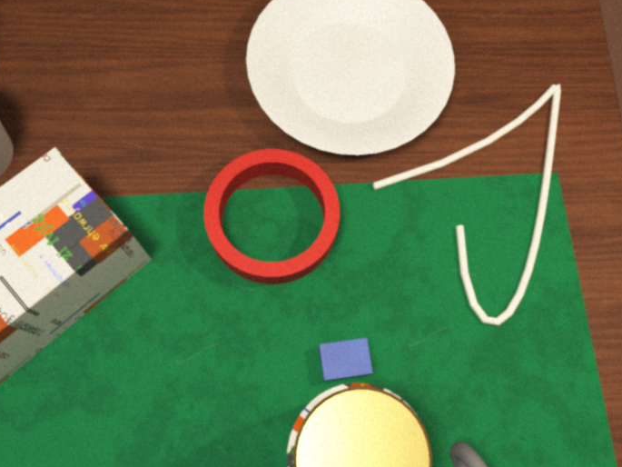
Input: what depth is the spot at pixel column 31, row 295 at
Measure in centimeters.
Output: 38.3
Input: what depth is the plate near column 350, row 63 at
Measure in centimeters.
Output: 51.8
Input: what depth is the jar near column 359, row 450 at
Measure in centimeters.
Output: 33.6
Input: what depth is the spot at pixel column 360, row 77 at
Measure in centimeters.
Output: 51.4
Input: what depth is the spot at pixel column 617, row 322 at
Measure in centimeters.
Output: 46.5
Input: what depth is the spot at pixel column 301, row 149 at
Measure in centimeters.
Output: 49.8
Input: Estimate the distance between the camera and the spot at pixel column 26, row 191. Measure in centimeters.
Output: 40.3
